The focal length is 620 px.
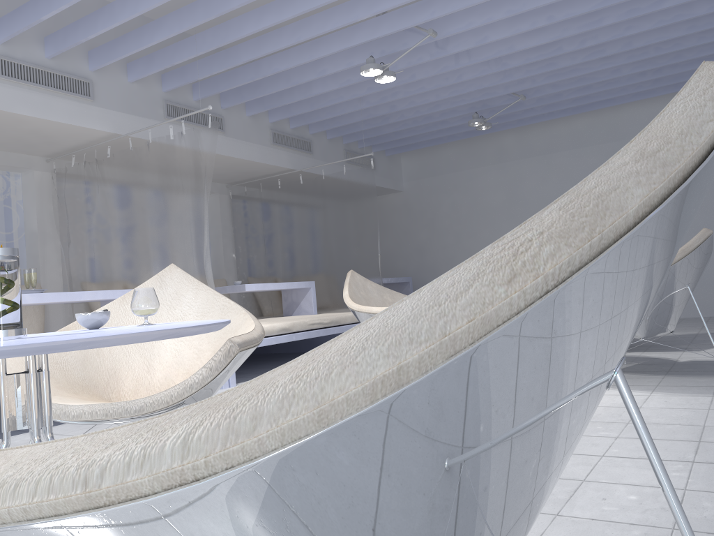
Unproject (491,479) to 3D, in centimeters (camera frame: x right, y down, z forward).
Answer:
(10, 16, 47)

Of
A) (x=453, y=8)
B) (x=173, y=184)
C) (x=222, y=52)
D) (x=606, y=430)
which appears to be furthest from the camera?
(x=222, y=52)

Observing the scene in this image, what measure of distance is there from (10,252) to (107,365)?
1153 millimetres

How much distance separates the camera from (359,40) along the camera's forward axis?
467 centimetres

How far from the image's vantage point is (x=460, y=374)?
1.24 feet

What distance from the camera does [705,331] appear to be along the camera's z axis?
5383 mm

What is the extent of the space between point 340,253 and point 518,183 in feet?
9.59

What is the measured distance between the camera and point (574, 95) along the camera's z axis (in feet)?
21.4

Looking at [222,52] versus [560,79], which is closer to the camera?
[222,52]

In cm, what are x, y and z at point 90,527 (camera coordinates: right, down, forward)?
(-16, 16, 37)

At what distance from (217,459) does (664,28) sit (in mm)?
5838

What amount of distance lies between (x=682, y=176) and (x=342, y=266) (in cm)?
599

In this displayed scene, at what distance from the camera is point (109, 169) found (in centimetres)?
496

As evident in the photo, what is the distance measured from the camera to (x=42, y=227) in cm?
536

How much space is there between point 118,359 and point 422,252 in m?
6.73

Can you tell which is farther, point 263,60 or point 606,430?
point 263,60

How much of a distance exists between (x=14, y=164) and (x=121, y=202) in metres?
1.17

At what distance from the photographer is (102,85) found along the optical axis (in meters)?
4.84

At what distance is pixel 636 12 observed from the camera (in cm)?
460

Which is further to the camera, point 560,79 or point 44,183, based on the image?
point 560,79

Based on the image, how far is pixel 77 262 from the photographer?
518cm

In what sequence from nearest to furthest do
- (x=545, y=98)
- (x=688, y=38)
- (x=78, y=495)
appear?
(x=78, y=495) → (x=688, y=38) → (x=545, y=98)

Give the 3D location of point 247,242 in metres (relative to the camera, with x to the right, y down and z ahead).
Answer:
(-1.26, -0.29, 7.13)
